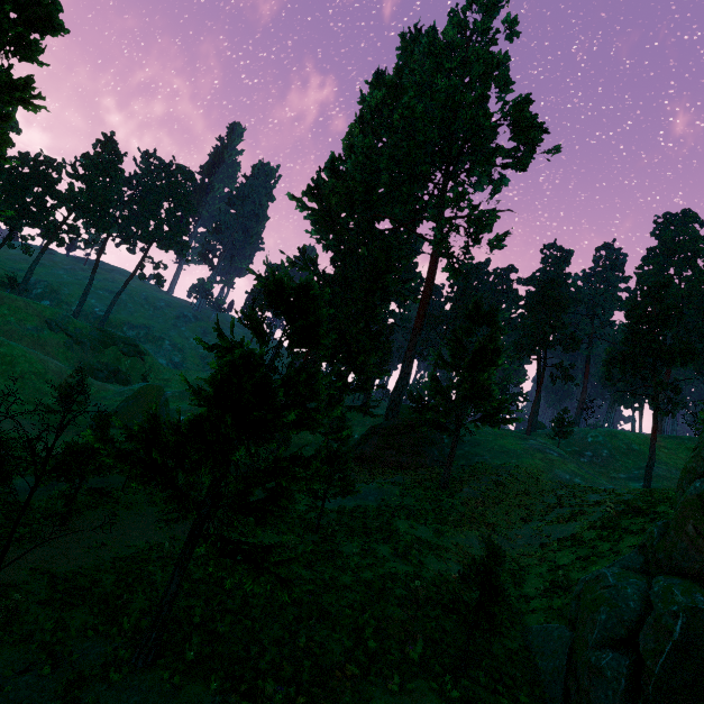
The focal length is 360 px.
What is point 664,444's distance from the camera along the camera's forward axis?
53.9 metres

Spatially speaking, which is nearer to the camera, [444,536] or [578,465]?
[444,536]

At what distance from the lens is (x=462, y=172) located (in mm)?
42599

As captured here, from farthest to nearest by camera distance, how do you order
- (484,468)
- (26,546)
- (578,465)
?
(578,465) → (484,468) → (26,546)

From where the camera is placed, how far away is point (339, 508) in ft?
82.3

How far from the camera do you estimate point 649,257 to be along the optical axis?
6631 centimetres

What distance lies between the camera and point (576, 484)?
32.7 meters

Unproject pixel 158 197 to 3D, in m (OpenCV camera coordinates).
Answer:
(-36.27, -29.07, 67.22)

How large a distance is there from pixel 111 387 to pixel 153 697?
154 feet

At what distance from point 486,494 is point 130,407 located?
35.3 metres

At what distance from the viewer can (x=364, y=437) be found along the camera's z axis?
39208 millimetres

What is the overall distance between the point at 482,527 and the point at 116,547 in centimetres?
2109

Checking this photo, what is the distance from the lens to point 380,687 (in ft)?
31.0

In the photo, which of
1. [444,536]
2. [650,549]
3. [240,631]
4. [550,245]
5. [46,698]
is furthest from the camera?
[550,245]

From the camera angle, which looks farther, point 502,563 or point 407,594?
point 407,594

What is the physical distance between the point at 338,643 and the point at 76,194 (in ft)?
225

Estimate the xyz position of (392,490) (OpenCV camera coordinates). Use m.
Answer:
(3.00, 10.30, 26.81)

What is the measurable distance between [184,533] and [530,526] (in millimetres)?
21329

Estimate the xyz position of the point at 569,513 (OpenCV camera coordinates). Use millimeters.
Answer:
(14182, 10537, 23492)

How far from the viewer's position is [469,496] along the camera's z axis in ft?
90.4

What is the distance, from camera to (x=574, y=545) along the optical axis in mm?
18462

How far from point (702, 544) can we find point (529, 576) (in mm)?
9321

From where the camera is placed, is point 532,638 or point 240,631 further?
point 532,638
